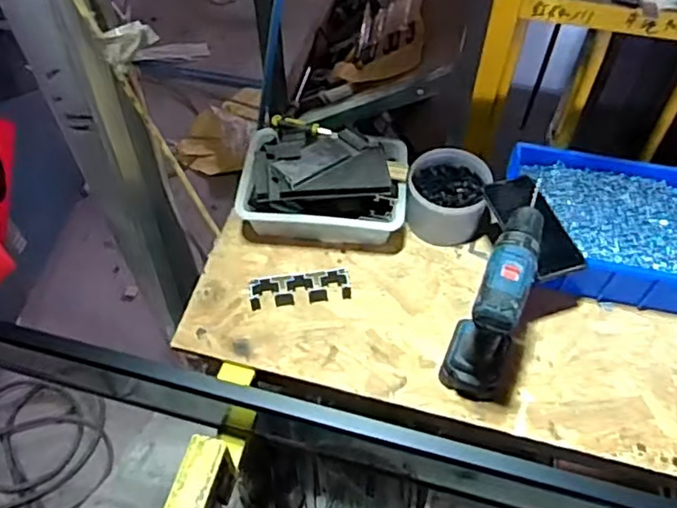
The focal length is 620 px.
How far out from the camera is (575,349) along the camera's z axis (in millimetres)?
809

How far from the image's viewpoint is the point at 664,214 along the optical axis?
0.873 metres

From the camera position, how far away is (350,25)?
1059 mm

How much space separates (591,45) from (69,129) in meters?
0.785

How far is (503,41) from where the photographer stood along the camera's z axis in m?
0.923

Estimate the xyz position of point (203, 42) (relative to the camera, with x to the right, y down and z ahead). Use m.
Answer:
(-0.576, -0.900, 2.632)

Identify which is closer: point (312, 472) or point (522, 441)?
point (522, 441)

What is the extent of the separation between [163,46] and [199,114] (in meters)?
0.610

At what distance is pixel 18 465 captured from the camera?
5.469ft

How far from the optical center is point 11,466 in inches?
65.64

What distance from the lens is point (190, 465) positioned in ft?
2.423

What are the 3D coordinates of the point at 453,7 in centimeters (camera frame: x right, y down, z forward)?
(16.6, -35.6, 89.2)

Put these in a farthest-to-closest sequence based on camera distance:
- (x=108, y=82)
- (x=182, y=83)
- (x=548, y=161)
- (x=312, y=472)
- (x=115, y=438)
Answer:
(x=182, y=83) > (x=115, y=438) > (x=312, y=472) > (x=548, y=161) > (x=108, y=82)

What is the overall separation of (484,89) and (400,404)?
0.527m

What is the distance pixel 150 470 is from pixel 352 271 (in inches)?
32.59

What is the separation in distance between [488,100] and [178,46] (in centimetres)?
196.6

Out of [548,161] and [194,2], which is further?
[194,2]

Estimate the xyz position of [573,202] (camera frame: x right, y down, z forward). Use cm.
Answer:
(33.1, -7.2, 86.7)

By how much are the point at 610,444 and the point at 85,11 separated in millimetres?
758

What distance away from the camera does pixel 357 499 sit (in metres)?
1.254

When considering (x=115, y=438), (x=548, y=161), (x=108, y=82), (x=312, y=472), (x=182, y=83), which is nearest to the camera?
(x=108, y=82)

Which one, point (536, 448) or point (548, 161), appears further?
point (548, 161)

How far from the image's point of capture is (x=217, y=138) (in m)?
2.328
